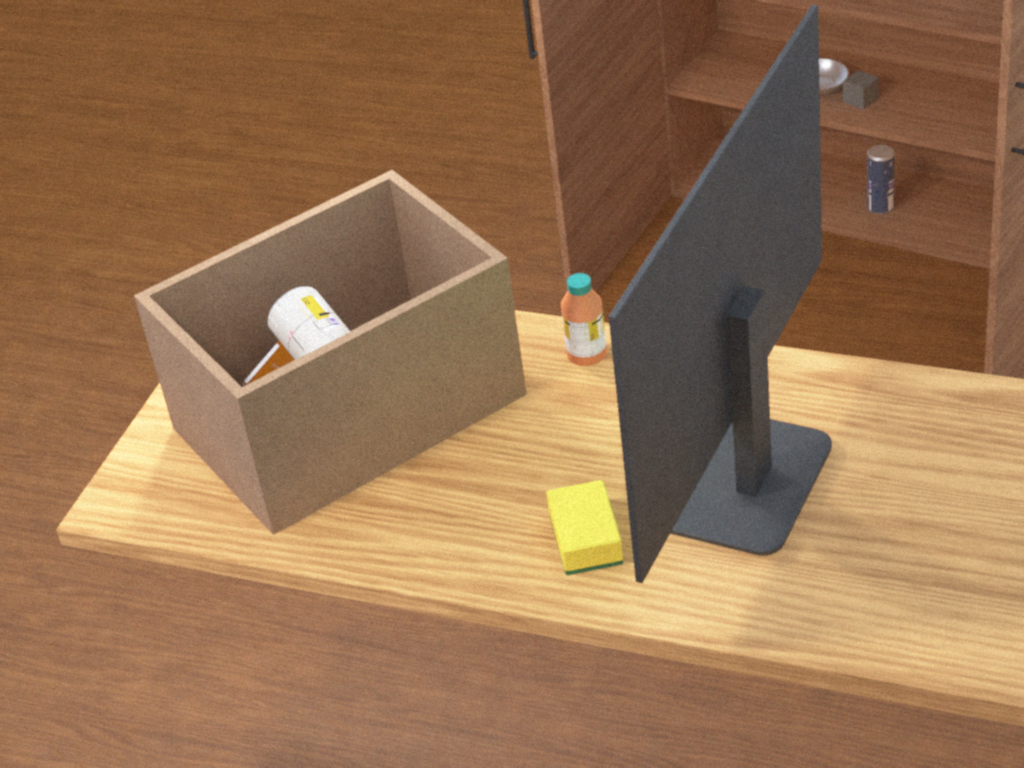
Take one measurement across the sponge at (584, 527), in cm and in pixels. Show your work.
Actual size ~ 7.2 cm
Edge pixels: (554, 533), (615, 521)
Apparent size = sqrt((615 - 554)**2 + (533 - 521)**2) = 62 px
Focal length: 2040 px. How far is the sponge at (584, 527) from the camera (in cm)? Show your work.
Depth = focal length * actual size / apparent size = 2040 * 7.2 / 62 = 236.9 cm
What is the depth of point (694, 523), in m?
2.384
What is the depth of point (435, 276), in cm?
264.4
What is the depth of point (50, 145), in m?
4.577
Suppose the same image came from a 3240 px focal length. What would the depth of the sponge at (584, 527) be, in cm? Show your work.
Depth = focal length * actual size / apparent size = 3240 * 7.2 / 62 = 376.3 cm
